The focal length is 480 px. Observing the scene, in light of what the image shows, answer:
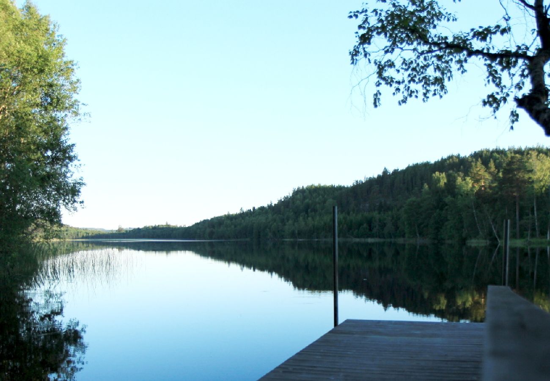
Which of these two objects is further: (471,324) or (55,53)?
(55,53)

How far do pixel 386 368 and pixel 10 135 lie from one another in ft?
46.8

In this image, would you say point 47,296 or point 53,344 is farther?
point 47,296

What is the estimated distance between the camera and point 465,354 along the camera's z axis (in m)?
5.27

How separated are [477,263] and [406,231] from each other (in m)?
44.2

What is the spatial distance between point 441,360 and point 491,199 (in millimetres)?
51065

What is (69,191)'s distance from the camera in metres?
16.6

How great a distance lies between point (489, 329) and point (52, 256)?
28251 mm

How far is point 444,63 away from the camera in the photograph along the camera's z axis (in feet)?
22.1

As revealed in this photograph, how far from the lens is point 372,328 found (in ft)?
22.3

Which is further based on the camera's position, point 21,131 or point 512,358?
point 21,131

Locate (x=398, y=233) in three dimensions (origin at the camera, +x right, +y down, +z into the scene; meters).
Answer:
(20.17, 6.95, 78.50)

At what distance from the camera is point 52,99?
1730 centimetres

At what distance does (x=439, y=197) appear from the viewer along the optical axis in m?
67.6

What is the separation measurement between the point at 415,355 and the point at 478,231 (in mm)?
55042

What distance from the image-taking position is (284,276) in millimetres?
22625

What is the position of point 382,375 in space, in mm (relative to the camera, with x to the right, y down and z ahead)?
(1005, 1724, 4480)

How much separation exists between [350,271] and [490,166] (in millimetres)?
43116

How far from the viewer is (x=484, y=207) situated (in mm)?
52000

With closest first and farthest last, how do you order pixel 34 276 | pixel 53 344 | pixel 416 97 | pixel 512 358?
pixel 512 358
pixel 416 97
pixel 53 344
pixel 34 276

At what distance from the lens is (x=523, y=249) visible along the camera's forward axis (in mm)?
40750

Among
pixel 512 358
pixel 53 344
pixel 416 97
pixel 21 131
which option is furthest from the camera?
pixel 21 131

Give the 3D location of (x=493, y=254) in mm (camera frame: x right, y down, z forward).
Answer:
(15578, 4560, 34156)
